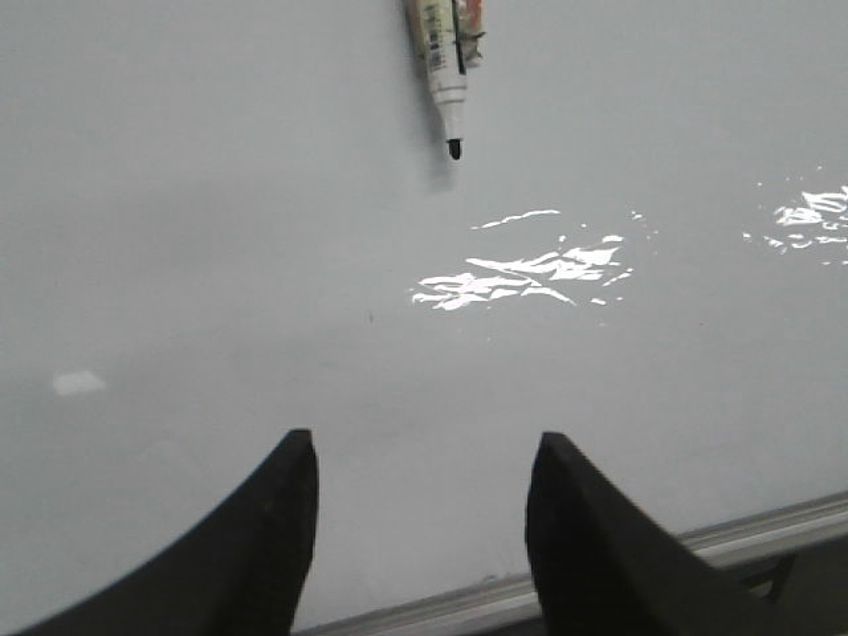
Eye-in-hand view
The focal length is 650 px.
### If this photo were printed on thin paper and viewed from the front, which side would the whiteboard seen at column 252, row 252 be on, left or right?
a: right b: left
b

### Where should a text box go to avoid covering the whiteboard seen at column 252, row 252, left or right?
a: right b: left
a

